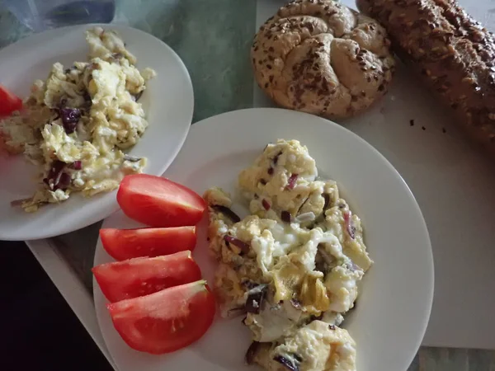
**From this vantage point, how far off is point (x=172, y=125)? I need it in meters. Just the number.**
0.562

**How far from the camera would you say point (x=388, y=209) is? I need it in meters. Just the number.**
0.519

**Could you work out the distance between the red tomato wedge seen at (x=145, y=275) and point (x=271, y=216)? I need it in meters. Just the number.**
0.100

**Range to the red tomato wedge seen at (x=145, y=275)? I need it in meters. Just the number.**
0.489

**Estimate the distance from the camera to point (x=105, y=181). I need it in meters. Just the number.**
0.536

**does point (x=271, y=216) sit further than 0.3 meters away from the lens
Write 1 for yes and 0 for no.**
1

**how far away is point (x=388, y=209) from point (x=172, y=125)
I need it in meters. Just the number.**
0.177

